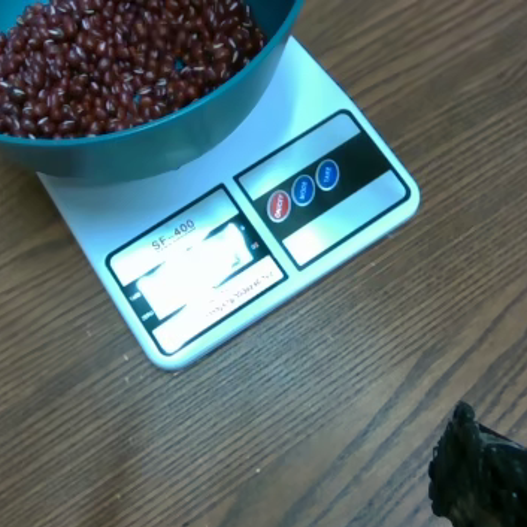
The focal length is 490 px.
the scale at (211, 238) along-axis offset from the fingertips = 14.2 centimeters
